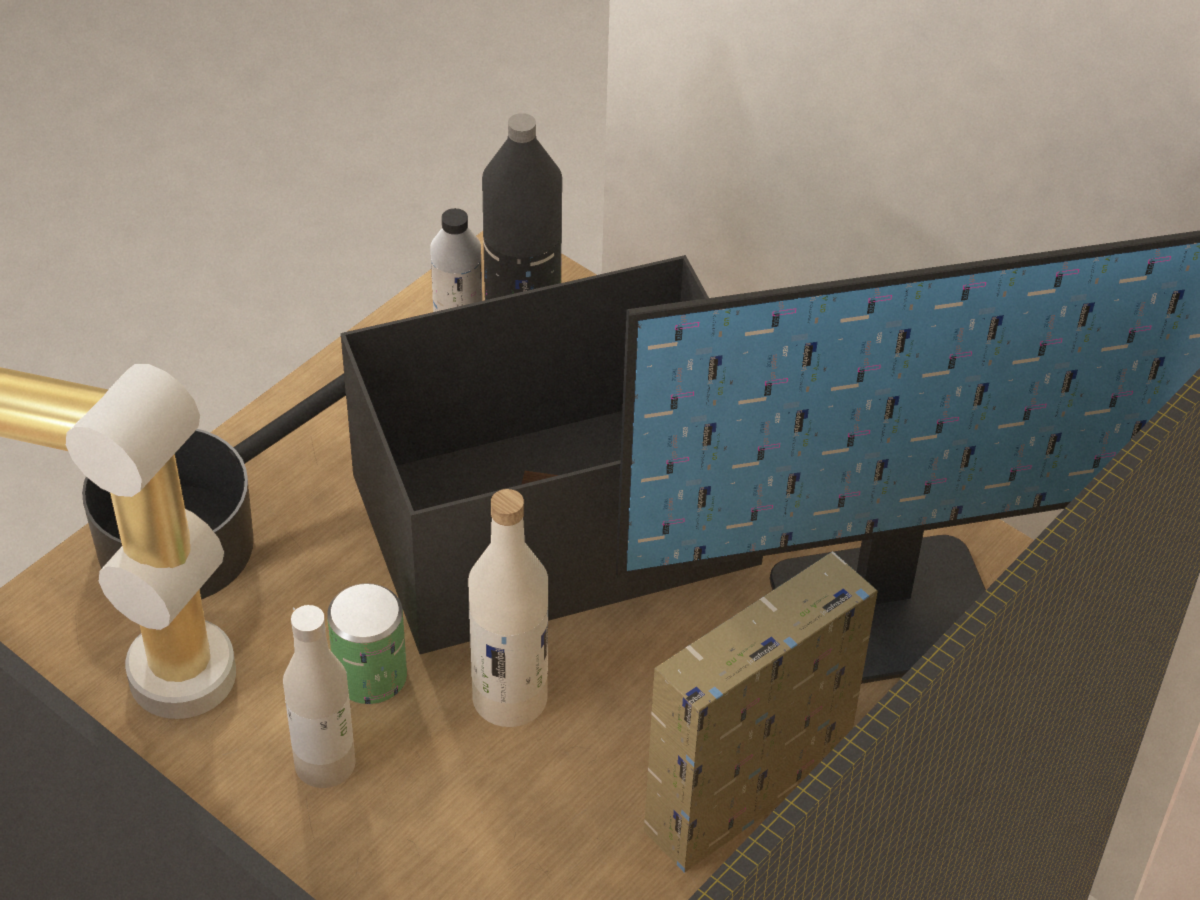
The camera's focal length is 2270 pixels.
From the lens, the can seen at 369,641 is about seven feet away.
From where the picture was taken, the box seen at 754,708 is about seven feet away.
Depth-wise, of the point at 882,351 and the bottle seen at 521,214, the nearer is the point at 882,351.
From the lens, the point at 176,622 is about seven feet away.
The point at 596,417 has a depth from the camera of eight feet.
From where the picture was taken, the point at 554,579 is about eight feet away.
